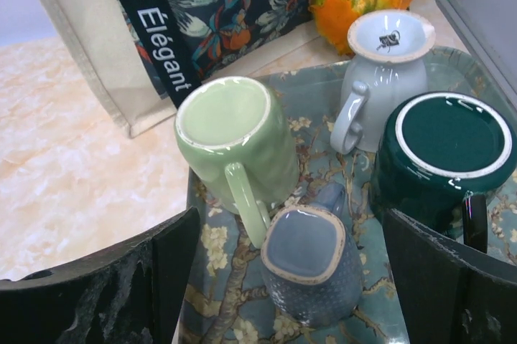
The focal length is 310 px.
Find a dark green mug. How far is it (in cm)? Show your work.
Location: (446, 157)
Edge pixels: (380, 145), (504, 182)
Size in the image = sqrt((504 - 380)^2 + (182 - 145)^2) = 129 px
Actual size: about 7.5 cm
Distance = focal length * actual size / size in the image = 310 * 7.5 / 129 = 18.0 cm
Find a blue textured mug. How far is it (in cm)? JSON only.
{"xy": [311, 268], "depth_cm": 15.8}
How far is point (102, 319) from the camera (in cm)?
7.5
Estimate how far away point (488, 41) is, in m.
0.404
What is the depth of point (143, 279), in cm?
9.5
